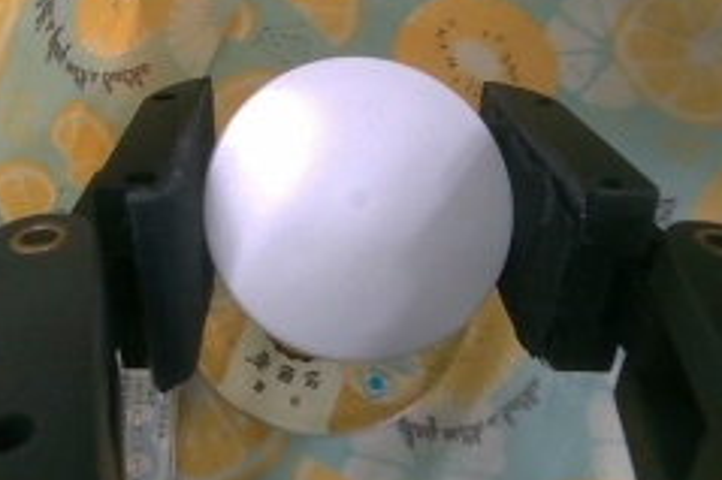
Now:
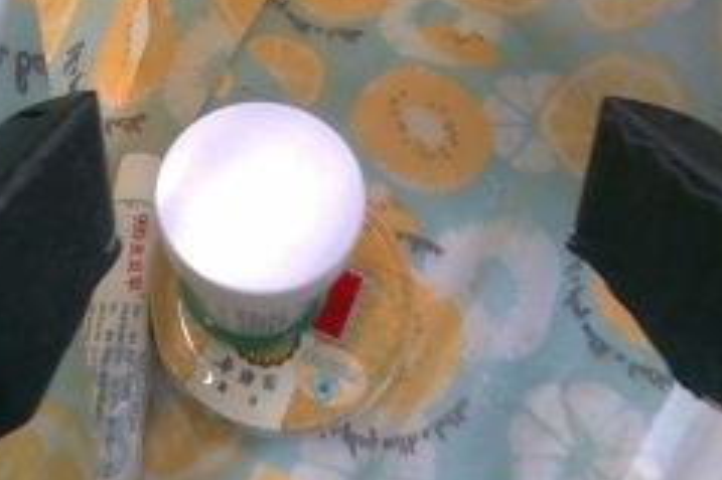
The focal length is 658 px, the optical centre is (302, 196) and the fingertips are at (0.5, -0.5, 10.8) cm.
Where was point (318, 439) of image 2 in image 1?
[371, 432]
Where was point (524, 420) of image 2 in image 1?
[604, 399]
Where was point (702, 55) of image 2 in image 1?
out of view
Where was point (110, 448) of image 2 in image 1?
[138, 460]
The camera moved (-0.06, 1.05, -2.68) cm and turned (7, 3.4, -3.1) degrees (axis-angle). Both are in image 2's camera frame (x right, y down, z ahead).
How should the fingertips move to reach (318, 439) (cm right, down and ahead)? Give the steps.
Same point in image 1: (371, 432)
Lens distortion: small
With the camera's turn undone = (371, 432) rotated by (-7, -3.4, 3.1) degrees = (319, 529)
Parallax in y = 529 − 439 = 90 px
Pixels from centre = 529 − 196 = 333 px
Depth = (focal length × move down − pixels from centre × move ahead) / parallax = (658 × 1.05 − 333 × (-2.68)) / 90 = (690.9 − (-892.44)) / 90 = 1583.34 / 90 = 17.6 cm
Right of the camera = (x − centre x) × depth / focal length = (318 − 302) × 17.6 / 658 = 0.4 cm
Down from the camera = (y − centre y) × depth / focal length = (439 − 196) × 17.6 / 658 = 6.5 cm
Offset = (right, down, depth) − fingertips = (0.4, 6.5, 17.6) − (0.5, -0.5, 10.8) = (-0.1, 7.0, 6.8) cm
Between the fingers? no
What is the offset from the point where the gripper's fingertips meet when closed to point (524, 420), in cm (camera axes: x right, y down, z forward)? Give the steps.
Same point in image 1: (604, 399)
Lens distortion: small
With the camera's turn undone = (604, 399) rotated by (-7, -3.4, 3.1) degrees = (557, 500)
Parallax in y = 500 − 420 = 80 px
Pixels from centre = 500 − 196 = 304 px
Depth = (focal length × move down − pixels from centre × move ahead) / parallax = (658 × 1.05 − 304 × (-2.68)) / 80 = (690.9 − (-814.72)) / 80 = 1505.62 / 80 = 18.8 cm
Right of the camera = (x − centre x) × depth / focal length = (524 − 302) × 18.8 / 658 = 6.3 cm
Down from the camera = (y − centre y) × depth / focal length = (420 − 196) × 18.8 / 658 = 6.4 cm
Offset = (right, down, depth) − fingertips = (6.3, 6.4, 18.8) − (0.5, -0.5, 10.8) = (5.8, 6.9, 8.0) cm
Between the fingers? no
